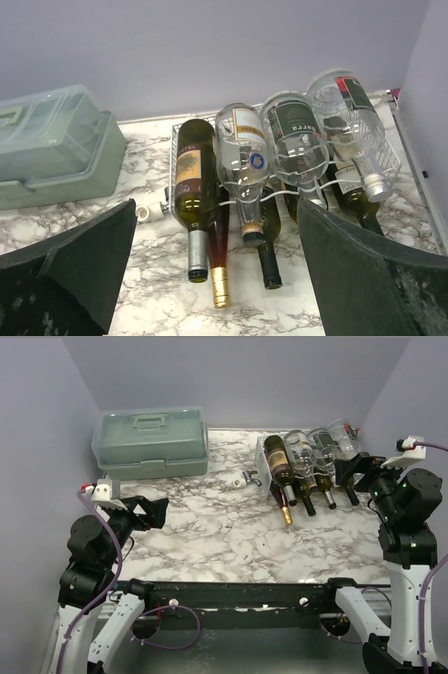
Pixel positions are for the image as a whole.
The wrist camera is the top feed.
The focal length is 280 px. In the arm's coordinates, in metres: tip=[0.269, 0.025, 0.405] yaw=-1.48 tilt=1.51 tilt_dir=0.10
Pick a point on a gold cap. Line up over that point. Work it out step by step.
Gold cap: at (221, 283)
Where the gripper would land: (277, 318)
Offset right in the image ≈ -0.086 m
Offset up in the image ≈ 0.050 m
Image right, in the arm's axes = (cos(yaw), sin(yaw)) = (cos(-1.48), sin(-1.48)) = (0.091, -0.996)
Image up, in the arm's axes = (-sin(yaw), cos(yaw)) = (0.996, 0.091)
Move = offset right × image right + offset up × image up = -0.086 × (0.091, -0.996) + 0.050 × (0.996, 0.091) = (0.042, 0.090) m
Goal = tip + move = (0.269, 0.025) + (0.042, 0.090) = (0.311, 0.115) m
Distance to move = √(0.042² + 0.090²) = 0.099 m
Lined up to begin with (within 0.02 m)? 0.099 ≥ 0.02, so no
